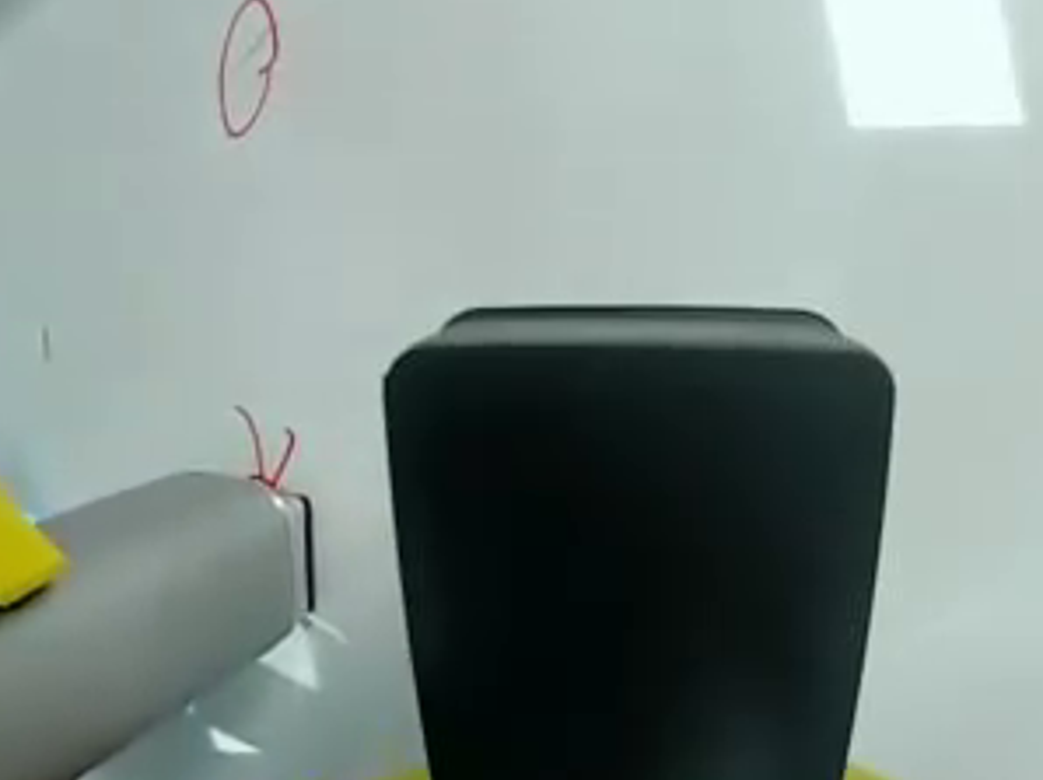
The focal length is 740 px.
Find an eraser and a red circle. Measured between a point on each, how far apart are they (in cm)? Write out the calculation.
Eraser: at (635, 592), depth ≈ 7.4 cm
Red circle: at (253, 57), depth ≈ 17.8 cm
Gap across the image ≈ 18.4 cm
Depth gap = 17.8 - 7.4 = 10.4 cm
Distance = sqrt(gap across the image^2 + depth gap^2) = sqrt(18.4^2 + 10.4^2) = 21.1 cm
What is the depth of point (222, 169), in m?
0.186
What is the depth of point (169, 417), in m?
0.204
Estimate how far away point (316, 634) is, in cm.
21.3
